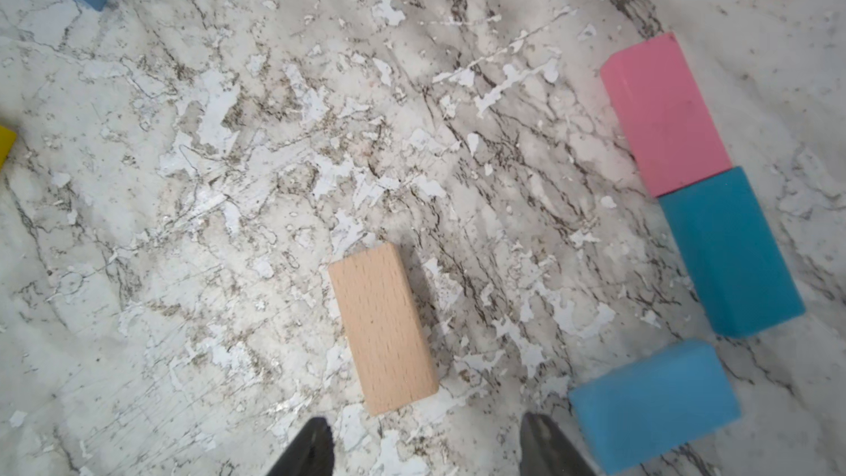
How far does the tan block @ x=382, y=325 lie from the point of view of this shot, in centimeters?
15.3 cm.

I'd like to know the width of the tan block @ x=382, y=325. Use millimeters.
30 mm.

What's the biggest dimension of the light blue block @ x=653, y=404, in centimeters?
5.9 cm.

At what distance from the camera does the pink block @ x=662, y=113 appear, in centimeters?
16.1 cm.

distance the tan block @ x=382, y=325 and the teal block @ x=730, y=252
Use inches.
5.7 in.

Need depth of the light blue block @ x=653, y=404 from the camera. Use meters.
0.148 m.

